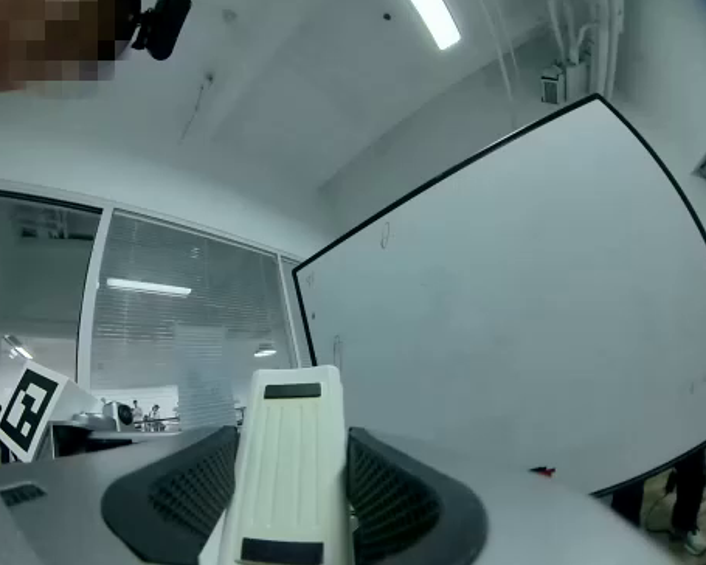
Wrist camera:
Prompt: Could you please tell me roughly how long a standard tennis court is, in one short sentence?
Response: A standard tennis court is about 23.8 metres (78 feet) long.

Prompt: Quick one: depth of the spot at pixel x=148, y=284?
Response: It's about 0.928 m away.

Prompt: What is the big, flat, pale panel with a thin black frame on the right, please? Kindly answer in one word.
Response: Whiteboard

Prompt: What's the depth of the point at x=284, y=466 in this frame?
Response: The depth is 0.076 m.

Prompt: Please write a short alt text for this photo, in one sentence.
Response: A gripper with dark ridged fingers holds a pale, ribbed object in an indoor room.

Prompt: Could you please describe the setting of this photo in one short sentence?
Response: It is an indoor room with pale walls, ceiling lighting and a glass partition with blinds.

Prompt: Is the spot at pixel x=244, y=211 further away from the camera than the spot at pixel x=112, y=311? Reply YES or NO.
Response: YES.

